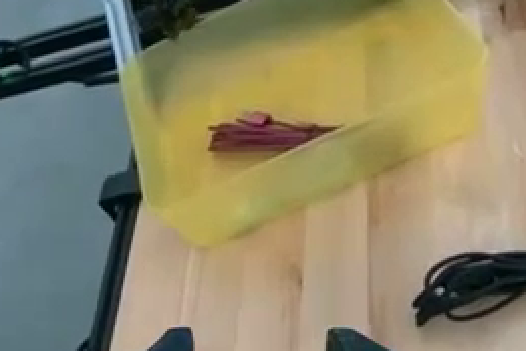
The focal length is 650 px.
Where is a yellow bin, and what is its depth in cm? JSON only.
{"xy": [347, 51], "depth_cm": 56.8}
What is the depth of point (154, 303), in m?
0.506
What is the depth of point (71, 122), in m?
2.096
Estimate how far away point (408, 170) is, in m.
0.479
